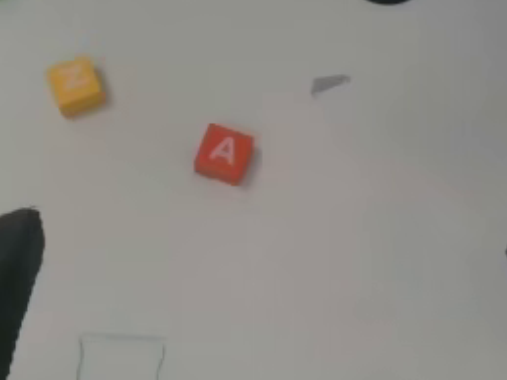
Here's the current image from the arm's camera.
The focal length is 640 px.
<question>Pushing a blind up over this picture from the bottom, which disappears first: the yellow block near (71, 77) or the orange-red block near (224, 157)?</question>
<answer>the orange-red block</answer>
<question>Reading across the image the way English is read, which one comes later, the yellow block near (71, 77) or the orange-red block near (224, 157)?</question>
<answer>the orange-red block</answer>
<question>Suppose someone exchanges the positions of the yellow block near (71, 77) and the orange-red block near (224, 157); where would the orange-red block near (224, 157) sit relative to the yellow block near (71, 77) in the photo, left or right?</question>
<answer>left</answer>
